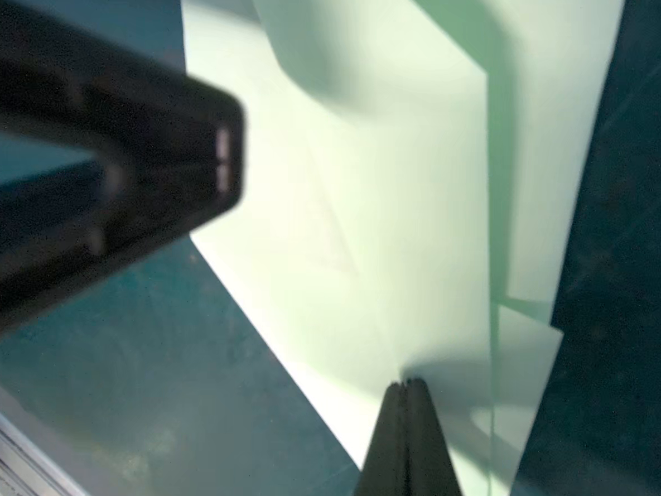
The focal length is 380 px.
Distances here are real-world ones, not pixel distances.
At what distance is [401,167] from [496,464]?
7.3 cm

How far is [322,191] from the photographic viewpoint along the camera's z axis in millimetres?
91

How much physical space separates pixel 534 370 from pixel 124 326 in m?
0.14

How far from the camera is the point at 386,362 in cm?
10.1

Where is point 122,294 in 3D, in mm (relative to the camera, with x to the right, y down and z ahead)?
(-73, 14, 155)

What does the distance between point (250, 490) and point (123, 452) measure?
0.243ft

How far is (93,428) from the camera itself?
20.6 cm

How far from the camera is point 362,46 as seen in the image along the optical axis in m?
0.07

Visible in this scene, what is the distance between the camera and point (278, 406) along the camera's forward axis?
131 millimetres

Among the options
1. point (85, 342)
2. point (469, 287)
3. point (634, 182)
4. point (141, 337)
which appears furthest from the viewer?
point (85, 342)

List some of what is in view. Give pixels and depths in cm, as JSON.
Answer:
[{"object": "paper", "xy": [381, 140], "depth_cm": 7.8}]

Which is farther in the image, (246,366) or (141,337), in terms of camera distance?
(141,337)

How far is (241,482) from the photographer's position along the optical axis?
6.21 inches

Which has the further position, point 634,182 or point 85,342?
point 85,342

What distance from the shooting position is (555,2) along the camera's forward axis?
0.172ft

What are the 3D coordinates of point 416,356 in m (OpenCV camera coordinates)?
(0.022, 0.025, 0.095)

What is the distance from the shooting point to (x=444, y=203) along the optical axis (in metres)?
0.08

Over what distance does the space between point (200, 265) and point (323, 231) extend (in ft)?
0.16
